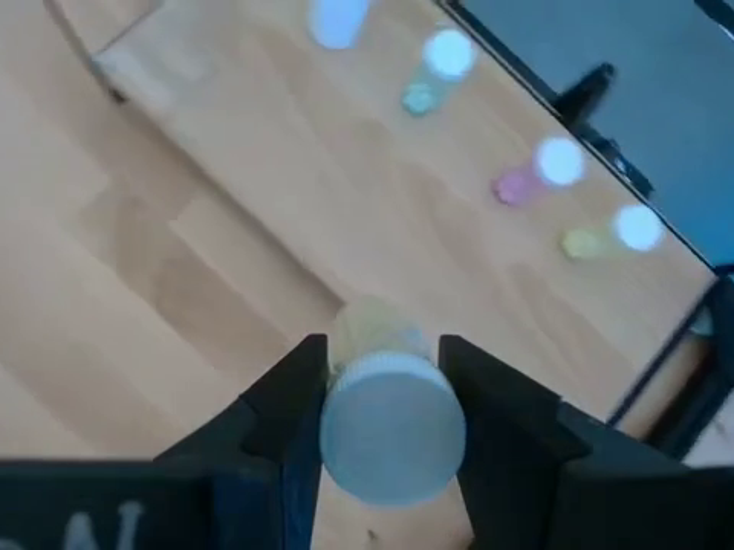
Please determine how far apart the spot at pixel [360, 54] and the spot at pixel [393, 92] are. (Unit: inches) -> approximately 1.3 in
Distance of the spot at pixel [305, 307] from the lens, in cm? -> approximately 35.2 cm
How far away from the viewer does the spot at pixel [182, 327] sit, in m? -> approximately 0.335 m
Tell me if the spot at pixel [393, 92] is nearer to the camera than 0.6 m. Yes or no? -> yes
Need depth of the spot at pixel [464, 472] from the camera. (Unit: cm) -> approximately 9.1 cm
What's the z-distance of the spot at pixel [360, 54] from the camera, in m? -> approximately 0.330 m
